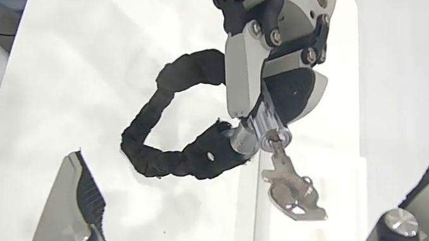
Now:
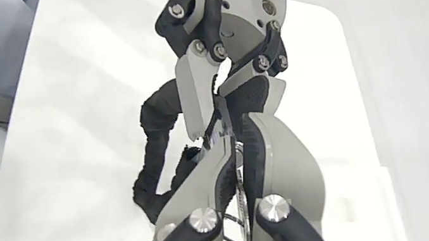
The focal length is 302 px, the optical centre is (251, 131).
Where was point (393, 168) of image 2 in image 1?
[364, 154]
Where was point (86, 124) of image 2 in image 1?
[92, 59]
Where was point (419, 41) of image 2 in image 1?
[420, 37]
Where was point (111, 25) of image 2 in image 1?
out of view
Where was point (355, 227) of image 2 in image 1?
[326, 207]
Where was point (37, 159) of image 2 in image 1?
[39, 86]
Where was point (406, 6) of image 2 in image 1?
out of view
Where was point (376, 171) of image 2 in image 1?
[356, 161]
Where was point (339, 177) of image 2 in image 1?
[322, 159]
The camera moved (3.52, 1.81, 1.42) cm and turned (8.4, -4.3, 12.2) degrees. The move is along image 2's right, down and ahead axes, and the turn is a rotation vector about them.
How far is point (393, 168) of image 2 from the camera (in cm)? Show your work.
In image 1: (364, 154)
Lens distortion: small
Corrected for the turn = (364, 154) rotated by (-8.4, 4.3, -12.2) degrees = (400, 172)
Shift in x = 400 - 393 = 7 px, too small to triangulate
Depth: about 141.5 cm
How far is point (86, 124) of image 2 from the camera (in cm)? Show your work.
In image 1: (92, 59)
Lens distortion: small
Corrected for the turn = (92, 59) rotated by (-8.4, 4.3, -12.2) degrees = (116, 137)
Shift in x = 116 - 86 = 30 px
Pixels from centre = 116 - 251 = -135 px
Depth = (focal length * move right - pixels from centre * move ahead) / shift = (302 * 3.52 - (-135) * 1.42) / 30 = (1063.04 - (-191.7)) / 30 = 1254.74 / 30 = 41.8 cm
